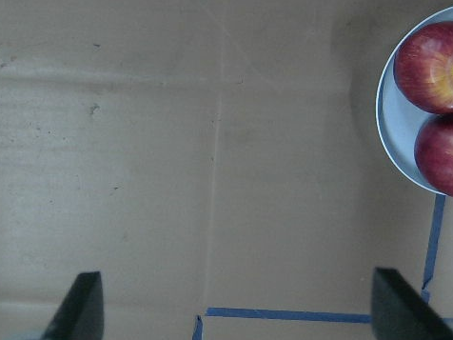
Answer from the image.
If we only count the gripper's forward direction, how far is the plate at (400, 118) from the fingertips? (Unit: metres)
~0.267 metres

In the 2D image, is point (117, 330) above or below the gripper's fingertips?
below

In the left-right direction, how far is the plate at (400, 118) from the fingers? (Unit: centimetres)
17.4 centimetres right

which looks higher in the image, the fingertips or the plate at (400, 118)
the plate at (400, 118)

